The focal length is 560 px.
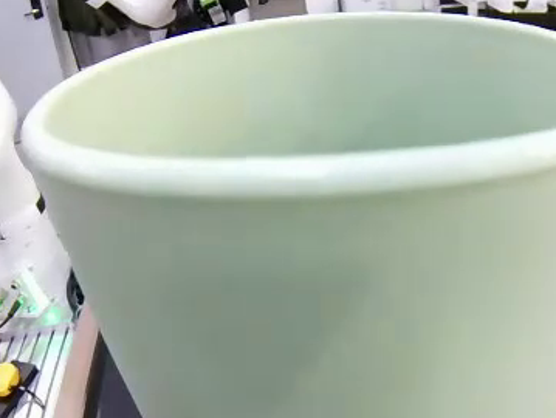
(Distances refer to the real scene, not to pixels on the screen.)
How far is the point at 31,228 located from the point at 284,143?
90.7 centimetres

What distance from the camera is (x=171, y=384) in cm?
6.4

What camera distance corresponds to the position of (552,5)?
2660 millimetres

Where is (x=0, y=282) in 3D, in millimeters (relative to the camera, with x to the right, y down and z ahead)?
(-510, 118, 941)

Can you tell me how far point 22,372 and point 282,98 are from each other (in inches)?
34.40

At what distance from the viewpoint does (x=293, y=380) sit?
0.057 metres

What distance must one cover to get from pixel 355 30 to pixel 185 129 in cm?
3.9

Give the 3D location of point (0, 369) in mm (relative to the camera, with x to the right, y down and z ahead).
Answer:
(-460, 243, 819)

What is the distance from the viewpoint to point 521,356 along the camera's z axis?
0.190ft

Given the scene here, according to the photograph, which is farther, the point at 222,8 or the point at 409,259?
the point at 222,8

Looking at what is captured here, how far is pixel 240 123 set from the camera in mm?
113

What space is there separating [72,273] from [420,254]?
1.016 metres

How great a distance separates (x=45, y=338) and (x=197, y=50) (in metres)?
0.939

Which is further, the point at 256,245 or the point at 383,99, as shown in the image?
the point at 383,99

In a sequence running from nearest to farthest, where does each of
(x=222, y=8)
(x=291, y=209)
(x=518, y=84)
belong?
(x=291, y=209), (x=518, y=84), (x=222, y=8)

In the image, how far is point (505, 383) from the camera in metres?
0.059

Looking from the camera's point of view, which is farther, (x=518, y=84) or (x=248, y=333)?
(x=518, y=84)

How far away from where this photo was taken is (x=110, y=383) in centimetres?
60.0

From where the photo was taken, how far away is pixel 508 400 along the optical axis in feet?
0.202

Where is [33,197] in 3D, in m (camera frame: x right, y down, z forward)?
(-0.424, -0.030, 0.916)

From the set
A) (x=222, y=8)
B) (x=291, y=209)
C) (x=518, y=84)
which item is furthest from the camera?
(x=222, y=8)

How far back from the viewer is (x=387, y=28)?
0.355 feet

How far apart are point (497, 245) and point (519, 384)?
23 millimetres
